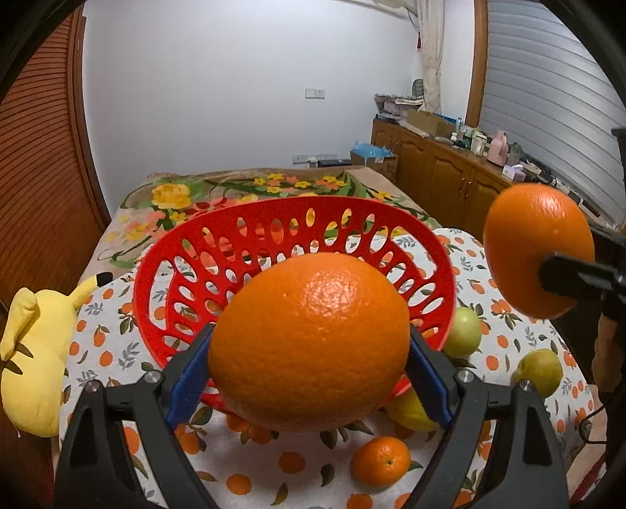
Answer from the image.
Work out whether the point at (444, 231) or the point at (356, 414) is the more distant one.
(A) the point at (356, 414) (B) the point at (444, 231)
Answer:
B
the depth at the point at (291, 206)?
(A) 16 cm (B) 27 cm
Answer:
B
the depth at the point at (137, 115)?
(A) 88 cm (B) 264 cm (C) 127 cm (D) 183 cm
Answer:
C
need distance the point at (160, 121) to the point at (444, 231)
(A) 204 cm (B) 97 cm
Answer:
A
How far off is the point at (355, 327) from whoever took this picture?
(A) 7 cm (B) 5 cm (C) 18 cm (D) 12 cm
Answer:
A
So how far away from us is the point at (208, 190) in this picture?
(A) 154 cm (B) 107 cm
Answer:
B
Between the point at (208, 190) and the point at (355, 327), what's the distance?
(A) 118 cm (B) 257 cm
Answer:
A
More than 260 cm between the camera and the point at (160, 121)?
(A) Yes (B) No
Answer:
B
